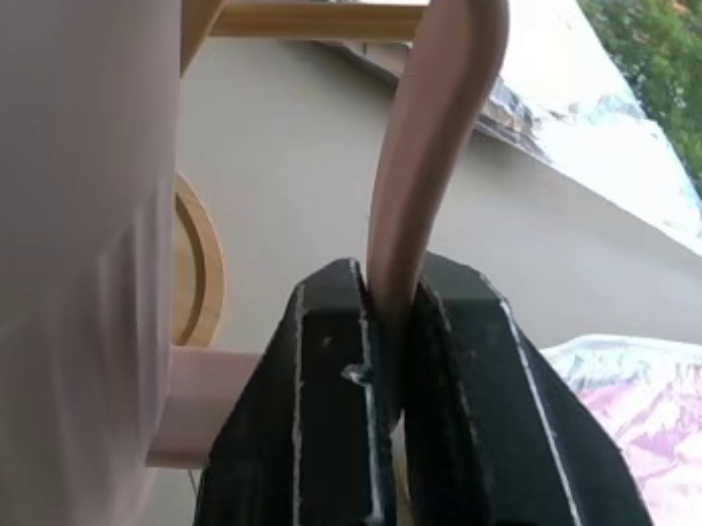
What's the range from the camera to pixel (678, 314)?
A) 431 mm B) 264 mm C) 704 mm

A

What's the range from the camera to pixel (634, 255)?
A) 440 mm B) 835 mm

A

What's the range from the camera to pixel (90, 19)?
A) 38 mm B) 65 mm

B

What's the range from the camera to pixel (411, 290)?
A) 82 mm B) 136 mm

A

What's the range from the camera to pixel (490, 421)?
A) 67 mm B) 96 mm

A

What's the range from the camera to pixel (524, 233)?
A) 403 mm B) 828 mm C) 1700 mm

A

